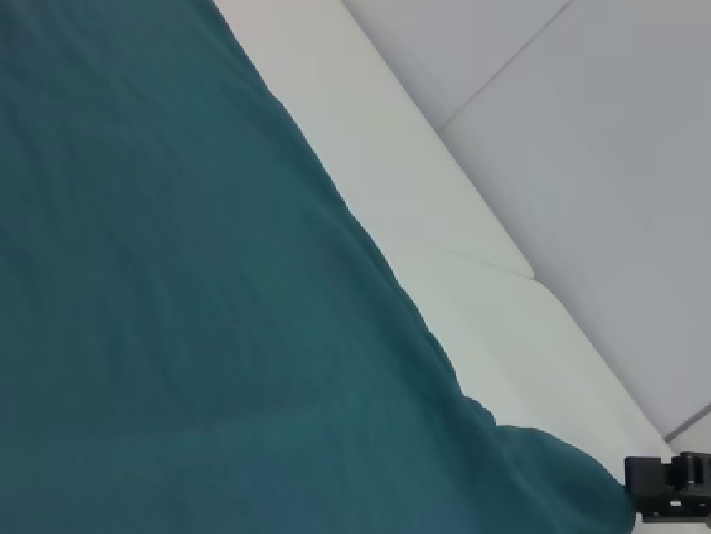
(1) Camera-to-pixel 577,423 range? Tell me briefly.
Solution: Close to 70.6 cm.
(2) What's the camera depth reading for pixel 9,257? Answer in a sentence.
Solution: Pixel 9,257 sits about 35.9 cm away.
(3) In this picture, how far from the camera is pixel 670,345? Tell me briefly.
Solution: Depth: 86.1 cm.
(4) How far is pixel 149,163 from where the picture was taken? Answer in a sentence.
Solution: That's 48.9 cm.
